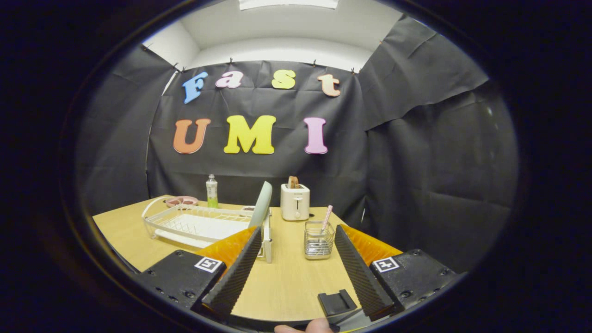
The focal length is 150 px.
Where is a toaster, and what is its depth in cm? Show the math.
Location: (294, 202)
Edges: (280, 202), (309, 202)
Size in the image = 309 - 280 = 29 px
Real size ≈ 12.8 cm
Distance from the camera = focal length * real size / size in the image = 150 * 12.8 / 29 = 66.2 cm
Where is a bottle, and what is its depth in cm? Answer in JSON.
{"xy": [212, 190], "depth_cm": 64.6}
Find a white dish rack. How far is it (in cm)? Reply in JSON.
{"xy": [194, 224], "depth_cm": 40.5}
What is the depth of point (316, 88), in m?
1.02
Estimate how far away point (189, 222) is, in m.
0.41
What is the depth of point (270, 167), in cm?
96.5
